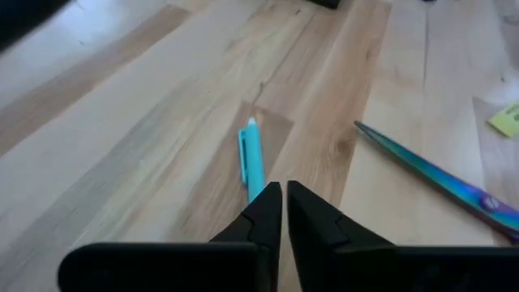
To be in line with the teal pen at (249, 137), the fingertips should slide 2 centimeters left.
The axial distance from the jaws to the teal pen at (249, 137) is 6 centimeters.
